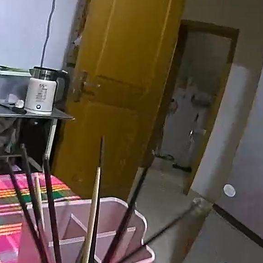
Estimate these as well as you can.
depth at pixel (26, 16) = 1.600 m
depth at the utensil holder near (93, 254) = 0.289 m
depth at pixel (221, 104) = 3.057 m
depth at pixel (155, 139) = 3.664 m
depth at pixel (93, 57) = 1.615 m
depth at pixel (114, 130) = 1.930 m
